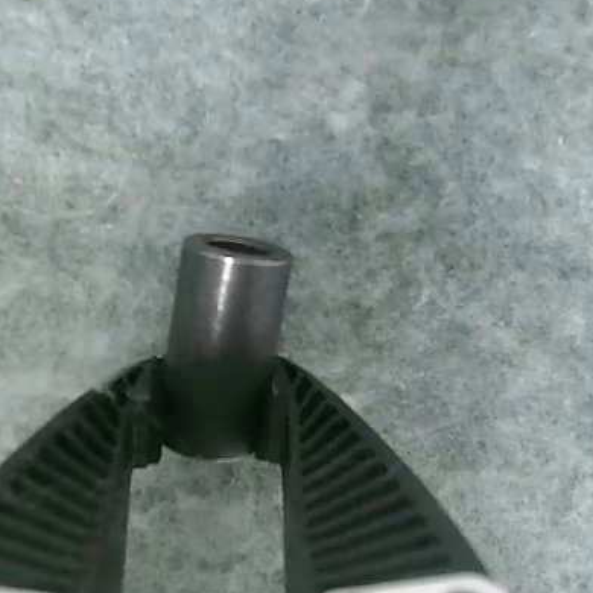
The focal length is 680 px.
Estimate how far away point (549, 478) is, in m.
0.151
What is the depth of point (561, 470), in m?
0.152
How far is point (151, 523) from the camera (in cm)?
13.7
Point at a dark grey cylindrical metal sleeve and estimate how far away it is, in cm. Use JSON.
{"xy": [233, 277], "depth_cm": 11.3}
